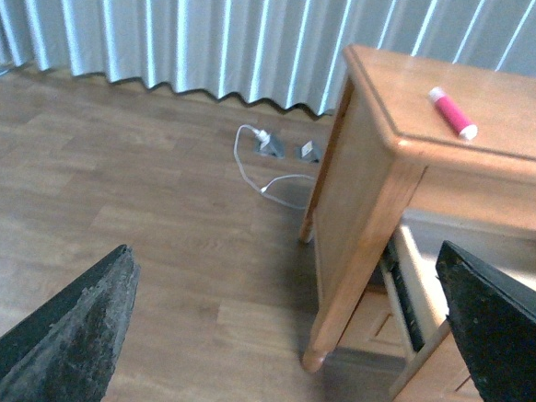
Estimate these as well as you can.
Query: Report the distance the pink marker lies ahead of the fingertips along the gripper's heading. (Unit: cm)
Result: 30.9 centimeters
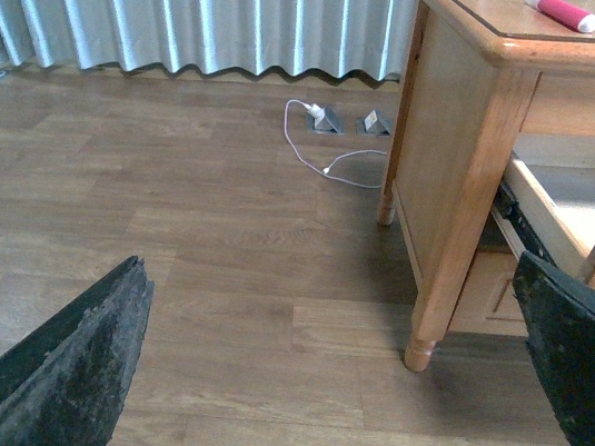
Query: Report the distance the pink marker lies ahead of the fingertips along the gripper's heading. (Unit: cm)
Result: 33.2 centimeters
